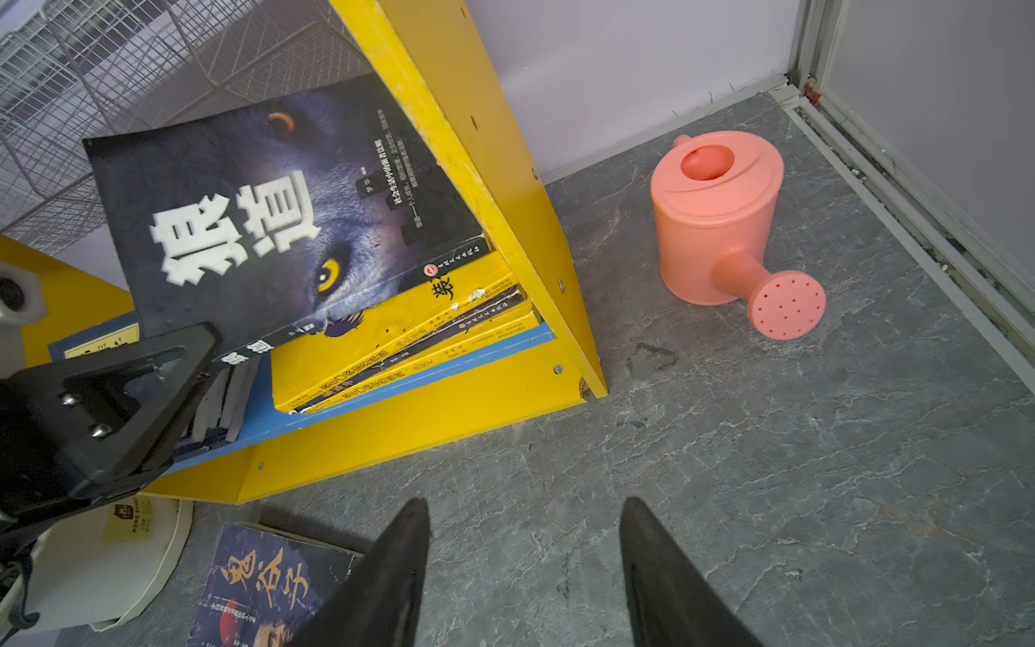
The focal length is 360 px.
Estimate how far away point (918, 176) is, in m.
0.384
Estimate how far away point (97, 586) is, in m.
0.421
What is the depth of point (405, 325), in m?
0.252
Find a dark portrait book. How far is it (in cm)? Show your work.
Pixel: (285, 210)
Endpoints: (257, 103), (325, 326)
Span in pixels = √((325 − 257)² + (326 − 103)²) = 233 px
Physical span ≈ 14.4 cm
Depth = focal length × physical span ÷ span in pixels = 360 × 14.4 ÷ 233 = 22.2 cm
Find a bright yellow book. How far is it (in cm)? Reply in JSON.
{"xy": [314, 362], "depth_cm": 27.2}
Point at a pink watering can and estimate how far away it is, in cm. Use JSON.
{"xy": [731, 163], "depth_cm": 29.9}
